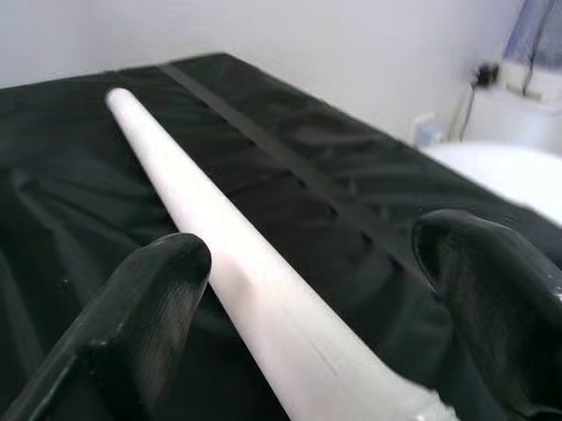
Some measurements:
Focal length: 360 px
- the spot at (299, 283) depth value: 12.8 cm.
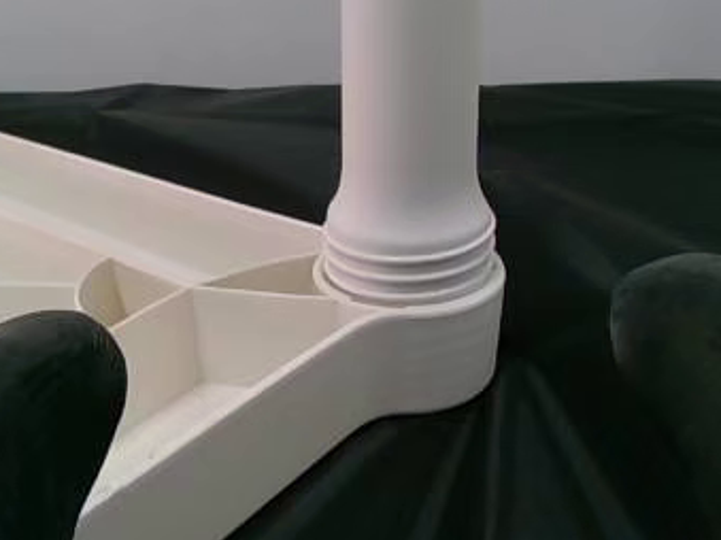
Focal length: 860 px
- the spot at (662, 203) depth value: 40.9 cm.
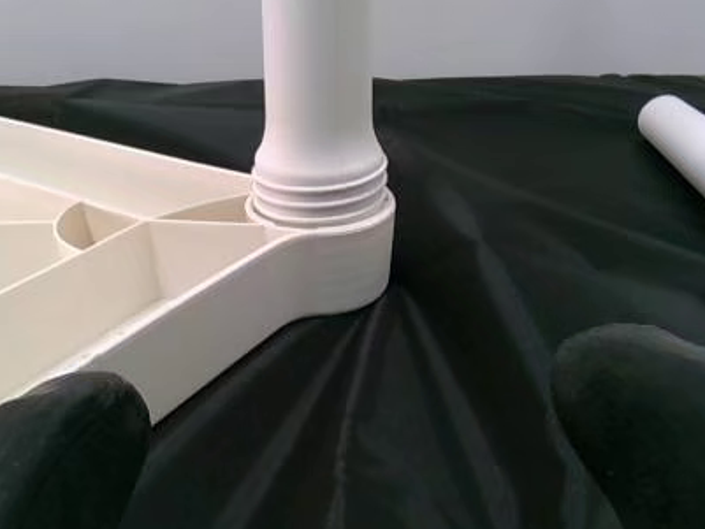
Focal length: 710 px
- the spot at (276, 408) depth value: 23.2 cm.
